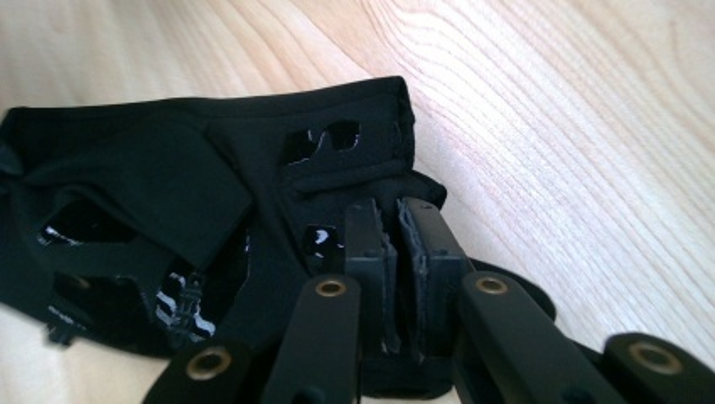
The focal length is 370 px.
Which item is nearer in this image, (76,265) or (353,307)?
(353,307)

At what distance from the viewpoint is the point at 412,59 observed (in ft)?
0.504

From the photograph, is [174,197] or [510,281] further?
[174,197]

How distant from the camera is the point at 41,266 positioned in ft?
0.364

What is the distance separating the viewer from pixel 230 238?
0.111 metres

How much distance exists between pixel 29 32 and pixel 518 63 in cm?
24.3

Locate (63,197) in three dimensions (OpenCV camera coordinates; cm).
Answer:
(-9.2, -0.1, 11.4)

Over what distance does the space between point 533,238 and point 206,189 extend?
0.367 feet

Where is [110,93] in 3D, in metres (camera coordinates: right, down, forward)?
(-0.118, -0.052, 0.174)

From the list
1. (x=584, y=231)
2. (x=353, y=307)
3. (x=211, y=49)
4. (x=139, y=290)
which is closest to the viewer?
(x=353, y=307)

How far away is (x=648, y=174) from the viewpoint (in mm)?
128

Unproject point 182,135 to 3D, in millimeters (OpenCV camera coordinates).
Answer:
(-59, -23, 124)

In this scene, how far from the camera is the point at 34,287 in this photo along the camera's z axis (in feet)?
0.376

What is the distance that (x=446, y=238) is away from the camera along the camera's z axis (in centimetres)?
8.0

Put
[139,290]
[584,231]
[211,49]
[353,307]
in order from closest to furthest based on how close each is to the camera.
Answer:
[353,307] < [139,290] < [584,231] < [211,49]

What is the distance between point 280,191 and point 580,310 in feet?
0.349

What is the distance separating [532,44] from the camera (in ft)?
0.483

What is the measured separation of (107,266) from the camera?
10.7 centimetres

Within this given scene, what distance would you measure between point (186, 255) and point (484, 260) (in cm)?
9.8

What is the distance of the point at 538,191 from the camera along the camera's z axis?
13.3cm

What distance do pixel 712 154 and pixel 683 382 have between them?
12.0cm

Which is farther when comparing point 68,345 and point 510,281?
point 68,345

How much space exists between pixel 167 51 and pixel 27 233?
105 mm
